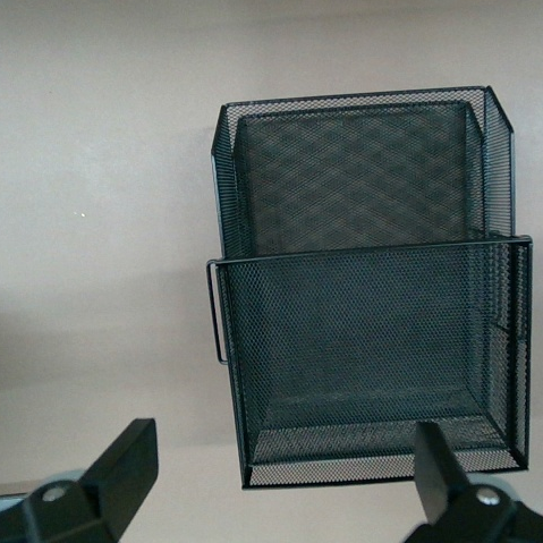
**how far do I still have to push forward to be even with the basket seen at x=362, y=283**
33.3 centimetres

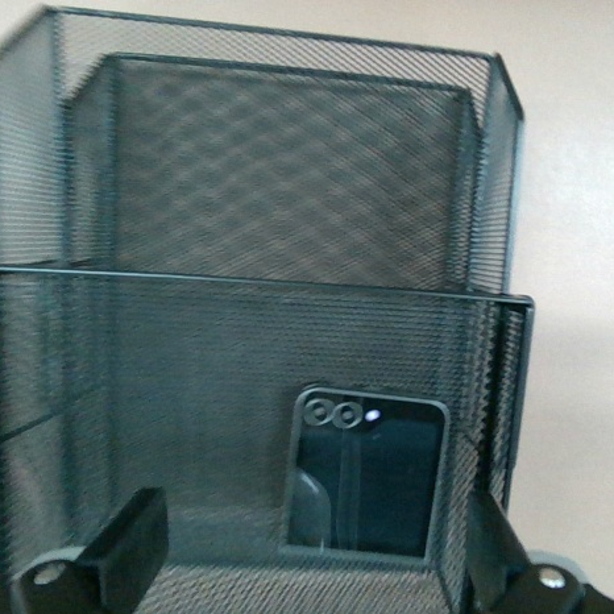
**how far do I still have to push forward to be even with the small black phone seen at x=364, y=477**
7.3 centimetres

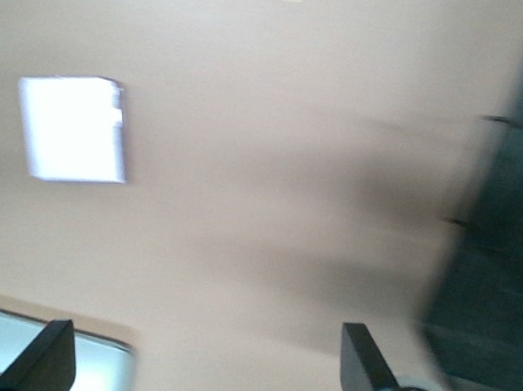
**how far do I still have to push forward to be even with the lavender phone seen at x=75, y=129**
23.3 centimetres

